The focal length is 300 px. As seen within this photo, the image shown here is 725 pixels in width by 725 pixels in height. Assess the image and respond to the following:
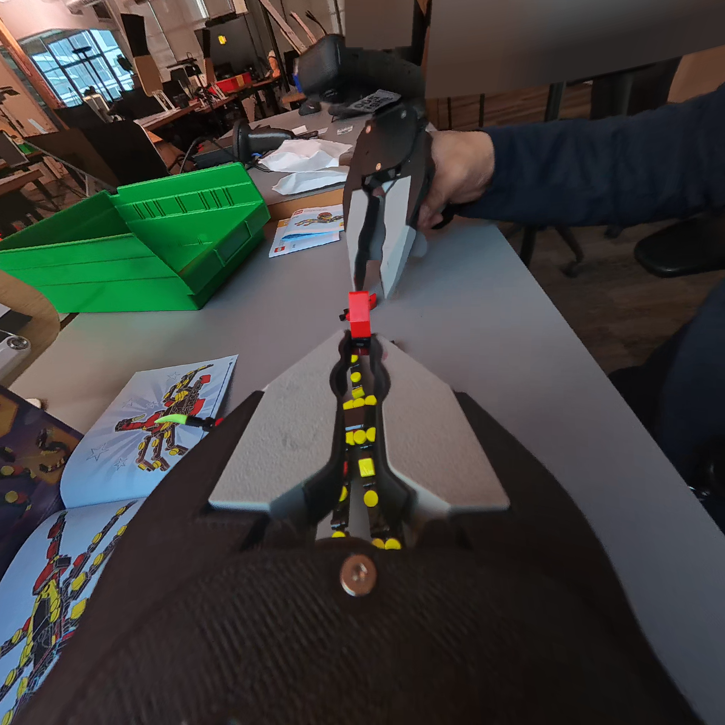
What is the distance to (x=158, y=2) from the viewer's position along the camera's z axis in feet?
16.382

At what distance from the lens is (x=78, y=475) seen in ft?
0.702

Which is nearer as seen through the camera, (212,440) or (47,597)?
(212,440)

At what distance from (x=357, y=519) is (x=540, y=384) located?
0.147m

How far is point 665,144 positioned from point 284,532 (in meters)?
0.438

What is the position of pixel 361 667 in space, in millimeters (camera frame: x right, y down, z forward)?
(0, 41, 41)

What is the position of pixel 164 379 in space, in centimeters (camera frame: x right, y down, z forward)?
(-18.6, 1.6, 28.5)

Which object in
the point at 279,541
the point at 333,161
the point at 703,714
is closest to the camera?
the point at 279,541

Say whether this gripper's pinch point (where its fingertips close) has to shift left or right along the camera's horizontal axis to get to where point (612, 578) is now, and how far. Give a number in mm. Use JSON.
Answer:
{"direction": "right", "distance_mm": 44}

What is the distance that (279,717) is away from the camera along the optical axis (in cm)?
3.7

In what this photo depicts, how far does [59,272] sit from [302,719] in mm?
507

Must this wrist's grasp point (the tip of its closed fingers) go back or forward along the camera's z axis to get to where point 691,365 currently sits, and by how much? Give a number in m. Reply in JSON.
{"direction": "forward", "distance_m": 0.054}

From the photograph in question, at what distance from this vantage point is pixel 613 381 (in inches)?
13.38

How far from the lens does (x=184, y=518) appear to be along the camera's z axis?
6.1 centimetres

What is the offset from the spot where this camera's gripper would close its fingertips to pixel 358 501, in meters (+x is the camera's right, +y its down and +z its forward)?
(-0.002, 0.096, 0.025)

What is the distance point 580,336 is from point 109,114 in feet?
14.903

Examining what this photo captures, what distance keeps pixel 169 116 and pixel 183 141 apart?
58.1 centimetres

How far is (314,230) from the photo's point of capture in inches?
17.61

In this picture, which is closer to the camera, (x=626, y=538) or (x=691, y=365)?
(x=626, y=538)

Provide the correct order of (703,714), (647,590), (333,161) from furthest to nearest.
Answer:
(333,161) → (647,590) → (703,714)

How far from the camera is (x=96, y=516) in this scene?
19.2cm

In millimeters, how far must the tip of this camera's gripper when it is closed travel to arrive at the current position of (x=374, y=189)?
217

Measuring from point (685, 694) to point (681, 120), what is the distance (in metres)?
0.417

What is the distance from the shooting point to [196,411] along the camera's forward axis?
9.73 inches

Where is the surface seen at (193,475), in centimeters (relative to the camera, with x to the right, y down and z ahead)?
(-3.9, 2.6, 7.0)

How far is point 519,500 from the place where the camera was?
0.065 meters

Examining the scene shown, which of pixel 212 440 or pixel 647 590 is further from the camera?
pixel 647 590
